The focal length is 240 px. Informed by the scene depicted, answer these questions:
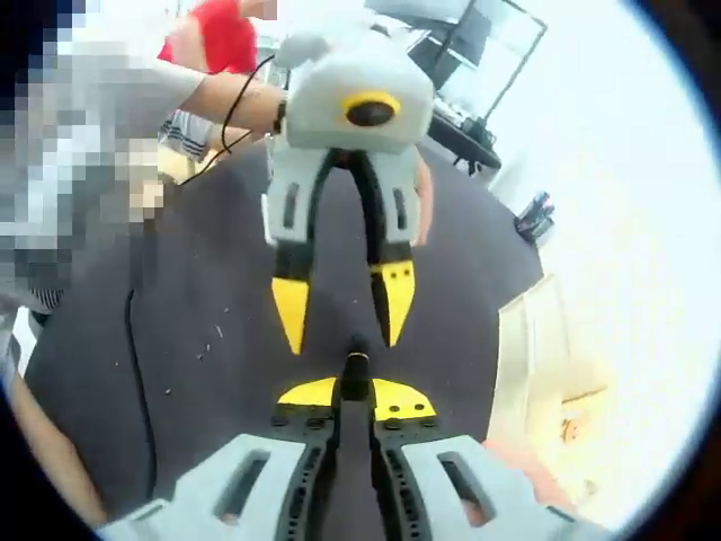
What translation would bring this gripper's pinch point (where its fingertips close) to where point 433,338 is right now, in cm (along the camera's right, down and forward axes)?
(7.2, 2.1, 12.2)

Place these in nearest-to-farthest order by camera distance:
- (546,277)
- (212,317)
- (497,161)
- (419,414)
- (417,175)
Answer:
1. (419,414)
2. (417,175)
3. (212,317)
4. (546,277)
5. (497,161)

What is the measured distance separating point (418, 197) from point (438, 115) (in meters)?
1.291

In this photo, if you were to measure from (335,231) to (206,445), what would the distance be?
0.261 m

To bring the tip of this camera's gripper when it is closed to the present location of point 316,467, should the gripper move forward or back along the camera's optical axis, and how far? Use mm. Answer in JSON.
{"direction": "back", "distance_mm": 82}

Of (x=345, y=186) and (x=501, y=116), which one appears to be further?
(x=501, y=116)

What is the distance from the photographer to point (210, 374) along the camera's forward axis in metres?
0.148

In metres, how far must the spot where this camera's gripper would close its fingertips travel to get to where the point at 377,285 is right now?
0.051

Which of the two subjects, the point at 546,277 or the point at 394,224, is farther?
the point at 546,277

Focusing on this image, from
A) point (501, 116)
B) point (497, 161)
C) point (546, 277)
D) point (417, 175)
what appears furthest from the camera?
point (501, 116)

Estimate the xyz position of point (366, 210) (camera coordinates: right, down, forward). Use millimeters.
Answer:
(5, -40, 155)

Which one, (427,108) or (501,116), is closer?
(427,108)

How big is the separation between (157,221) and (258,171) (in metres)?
0.158

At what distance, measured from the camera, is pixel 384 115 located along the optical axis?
0.087 metres

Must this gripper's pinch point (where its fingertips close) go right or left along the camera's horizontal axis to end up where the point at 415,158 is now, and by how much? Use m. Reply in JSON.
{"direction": "right", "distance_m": 0.026}

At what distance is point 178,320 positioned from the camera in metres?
0.159

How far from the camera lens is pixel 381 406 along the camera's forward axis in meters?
0.076

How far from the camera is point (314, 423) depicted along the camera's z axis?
66 mm

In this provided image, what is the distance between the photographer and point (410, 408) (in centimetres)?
7.3

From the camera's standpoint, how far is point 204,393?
138mm

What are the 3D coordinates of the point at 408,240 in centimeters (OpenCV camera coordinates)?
(3.1, -1.9, 14.7)

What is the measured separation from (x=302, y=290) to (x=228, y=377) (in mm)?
106

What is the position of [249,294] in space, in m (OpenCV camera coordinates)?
(-0.099, 0.022, 0.200)

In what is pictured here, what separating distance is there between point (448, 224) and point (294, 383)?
35.5 cm

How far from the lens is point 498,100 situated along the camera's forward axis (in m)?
1.520

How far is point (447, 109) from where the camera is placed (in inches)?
42.25

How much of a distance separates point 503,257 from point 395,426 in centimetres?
46.5
